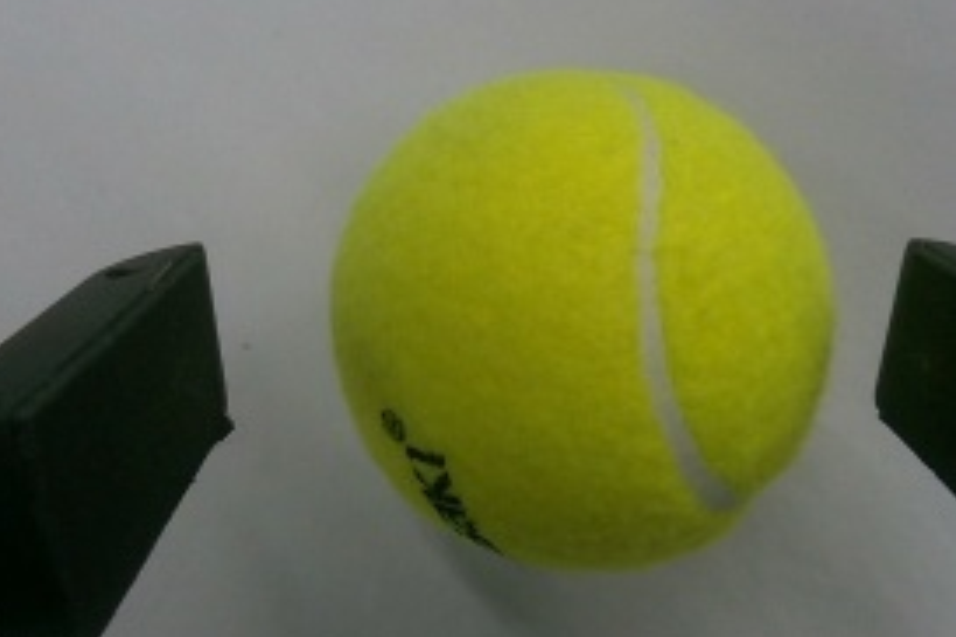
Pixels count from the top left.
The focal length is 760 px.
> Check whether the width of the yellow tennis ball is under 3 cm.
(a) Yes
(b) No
(b) No
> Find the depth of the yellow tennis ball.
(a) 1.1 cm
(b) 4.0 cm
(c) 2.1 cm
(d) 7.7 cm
(d) 7.7 cm
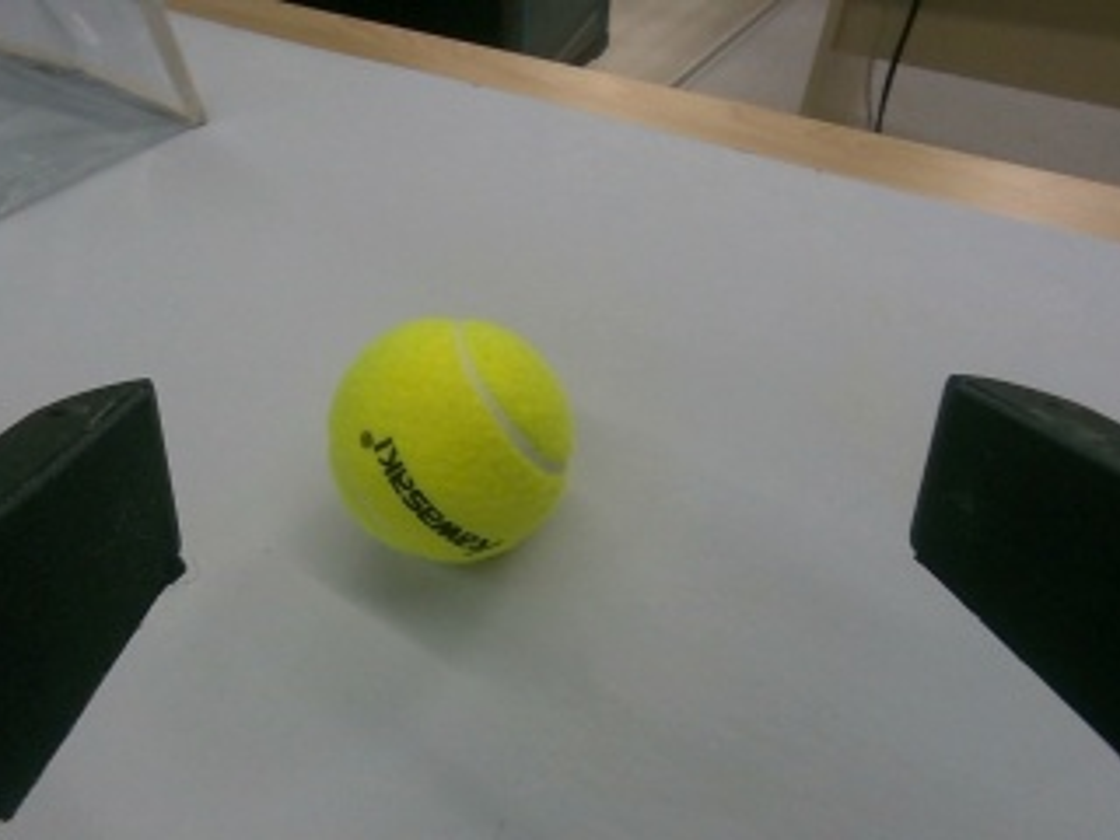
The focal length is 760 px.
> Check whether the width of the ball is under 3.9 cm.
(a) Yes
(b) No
(b) No
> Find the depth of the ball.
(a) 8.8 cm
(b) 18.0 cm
(b) 18.0 cm
